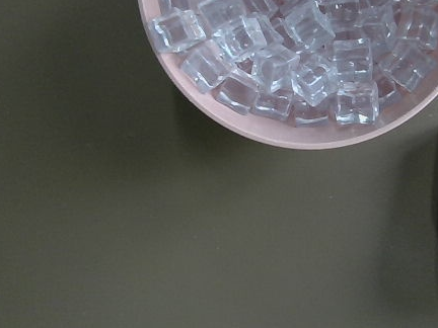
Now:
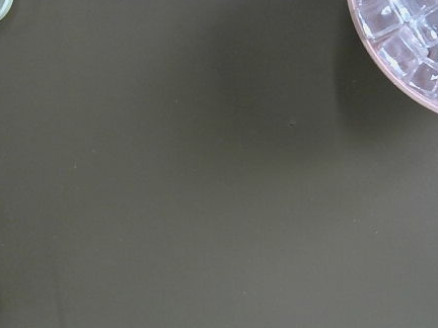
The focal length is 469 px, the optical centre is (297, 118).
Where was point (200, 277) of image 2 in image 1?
[36, 298]
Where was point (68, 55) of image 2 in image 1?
out of view
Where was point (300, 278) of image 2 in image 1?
[141, 297]
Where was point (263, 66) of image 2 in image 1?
[98, 75]
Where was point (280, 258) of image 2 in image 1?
[120, 276]
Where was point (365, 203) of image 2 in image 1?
[206, 218]
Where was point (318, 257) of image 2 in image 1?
[159, 274]
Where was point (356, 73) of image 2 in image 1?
hidden
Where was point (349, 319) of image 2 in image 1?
out of view
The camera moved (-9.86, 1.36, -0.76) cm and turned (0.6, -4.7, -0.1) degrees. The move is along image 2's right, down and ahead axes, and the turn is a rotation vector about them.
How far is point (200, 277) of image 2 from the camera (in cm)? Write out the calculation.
Match in image 1: (36, 298)
Lens distortion: small
Without the rotation = (36, 298) rotated by (-0.6, 4.7, 0.1) degrees = (83, 296)
Shift in x = 83 - 200 = -117 px
Pixels from centre = 83 - 297 = -214 px
Depth = (focal length * move right - pixels from centre * move ahead) / shift = (469 * (-9.86) - (-214) * (-0.76)) / (-117) = (-4624.34 - 162.64) / (-117) = -4786.98 / (-117) = 40.9 cm
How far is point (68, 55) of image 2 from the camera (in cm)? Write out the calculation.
Match in image 1: out of view, so can't triangulate
Depth by eye ≈ 41.7 cm
